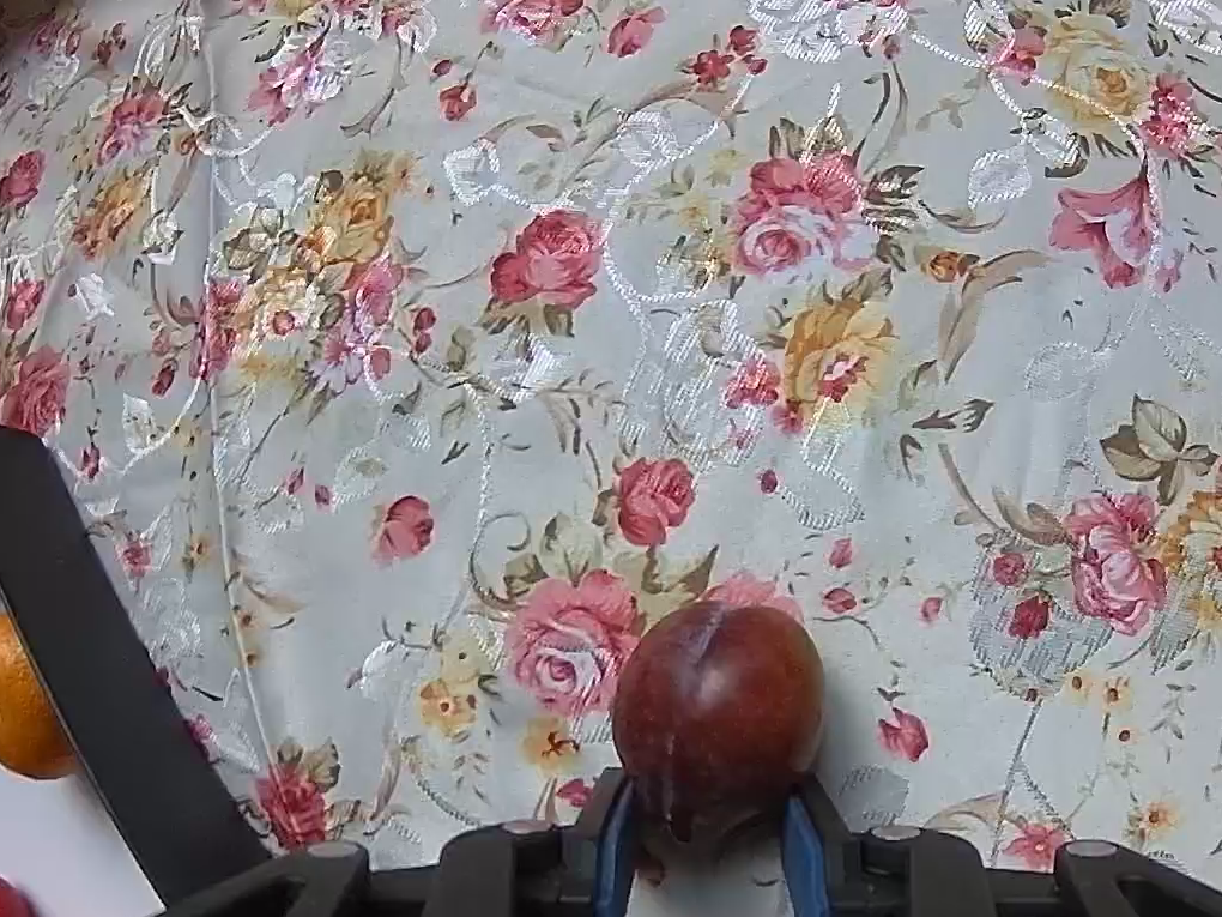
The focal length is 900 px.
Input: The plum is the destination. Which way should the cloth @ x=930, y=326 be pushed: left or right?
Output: left
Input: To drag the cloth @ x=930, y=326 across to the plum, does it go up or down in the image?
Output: down
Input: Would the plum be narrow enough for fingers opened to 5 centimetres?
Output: yes
